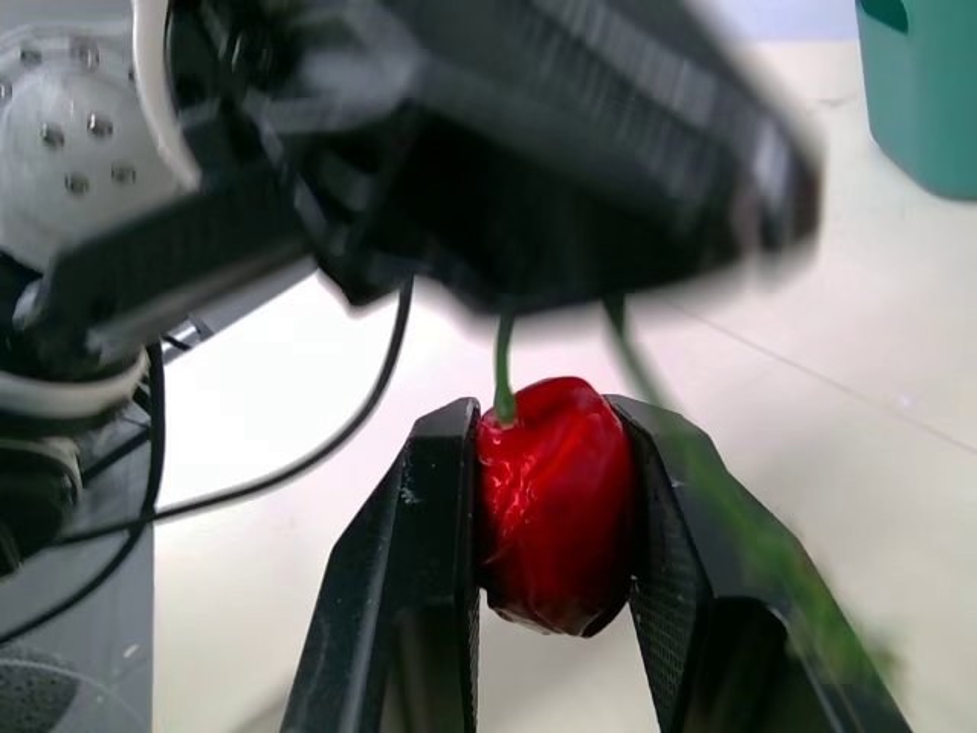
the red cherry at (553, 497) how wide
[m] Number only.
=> 0.019
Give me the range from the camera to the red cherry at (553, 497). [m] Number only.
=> 0.069
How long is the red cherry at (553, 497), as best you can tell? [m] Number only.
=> 0.032
